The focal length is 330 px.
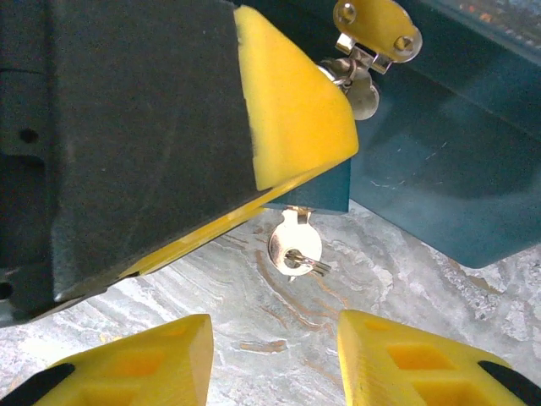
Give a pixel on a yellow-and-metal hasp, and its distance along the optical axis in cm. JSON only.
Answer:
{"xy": [372, 25], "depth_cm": 8.1}

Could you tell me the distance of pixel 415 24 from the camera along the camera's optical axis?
0.08 metres

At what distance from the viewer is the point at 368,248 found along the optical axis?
18.2cm

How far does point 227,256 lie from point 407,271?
99 mm

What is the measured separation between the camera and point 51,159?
5.2 centimetres

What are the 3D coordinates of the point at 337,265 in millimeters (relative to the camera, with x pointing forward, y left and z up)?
(180, -36, -34)

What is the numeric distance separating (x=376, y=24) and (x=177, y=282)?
5.93 inches

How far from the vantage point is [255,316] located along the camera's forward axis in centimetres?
17.5

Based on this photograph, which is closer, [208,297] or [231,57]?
[231,57]

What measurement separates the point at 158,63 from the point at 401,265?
0.541 ft

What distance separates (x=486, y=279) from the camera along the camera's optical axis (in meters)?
0.18

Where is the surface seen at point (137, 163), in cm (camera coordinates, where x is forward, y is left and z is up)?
(5.2, 2.1, 0.6)

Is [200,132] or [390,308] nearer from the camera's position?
[200,132]

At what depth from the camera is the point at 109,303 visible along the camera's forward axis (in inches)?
6.90

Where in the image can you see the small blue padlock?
[296,241]

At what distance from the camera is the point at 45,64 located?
5.5 cm

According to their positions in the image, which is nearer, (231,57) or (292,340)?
(231,57)

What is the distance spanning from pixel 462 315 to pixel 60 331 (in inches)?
8.48

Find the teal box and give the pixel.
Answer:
[439, 187]

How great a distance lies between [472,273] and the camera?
181mm
